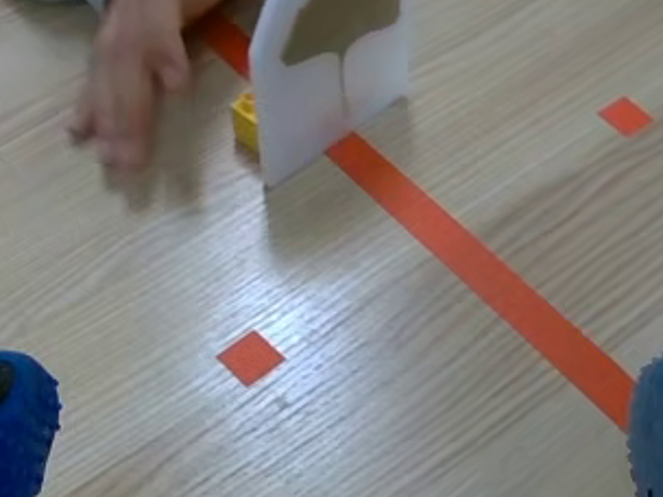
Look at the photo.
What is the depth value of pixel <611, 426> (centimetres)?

32.3

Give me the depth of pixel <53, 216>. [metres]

0.384

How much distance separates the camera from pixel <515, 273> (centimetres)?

36.6

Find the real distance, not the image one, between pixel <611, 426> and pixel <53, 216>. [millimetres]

252

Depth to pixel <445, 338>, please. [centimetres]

34.6

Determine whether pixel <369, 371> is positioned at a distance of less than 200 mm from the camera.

No

